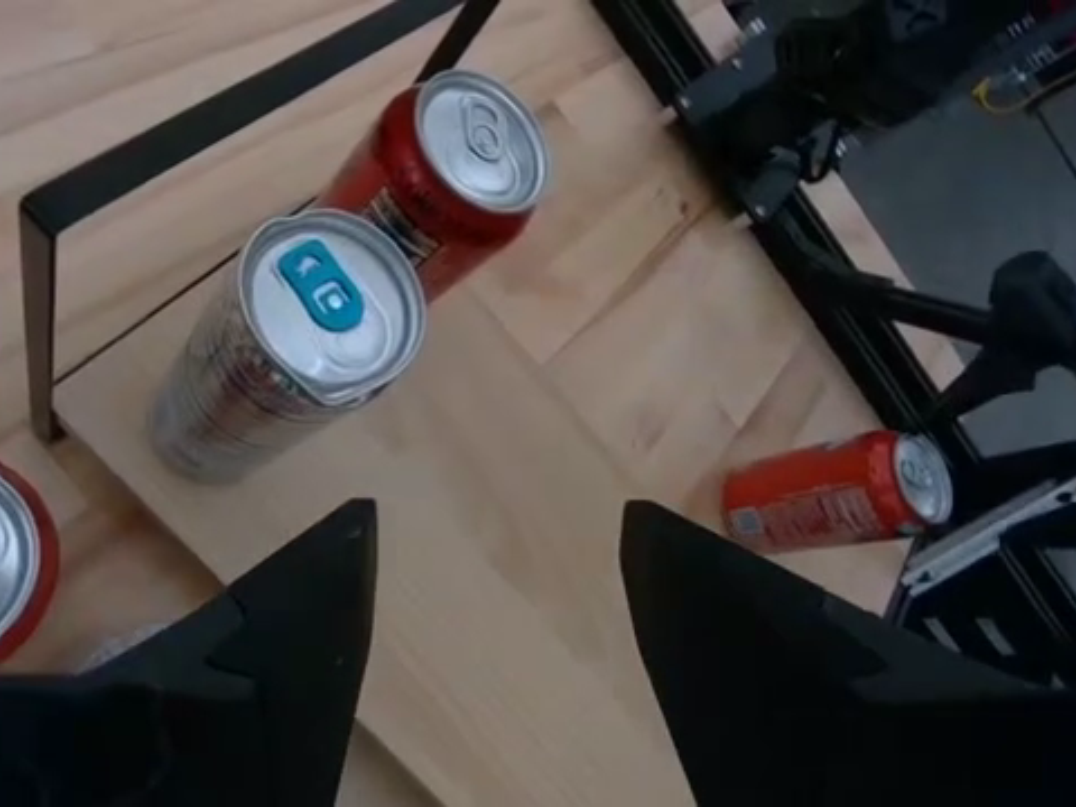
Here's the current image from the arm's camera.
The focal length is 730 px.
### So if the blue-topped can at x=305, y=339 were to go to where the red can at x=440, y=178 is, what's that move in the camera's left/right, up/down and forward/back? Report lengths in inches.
1.4 inches to the right, 2.3 inches up, 2.0 inches forward

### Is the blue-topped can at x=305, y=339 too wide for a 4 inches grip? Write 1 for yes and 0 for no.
0

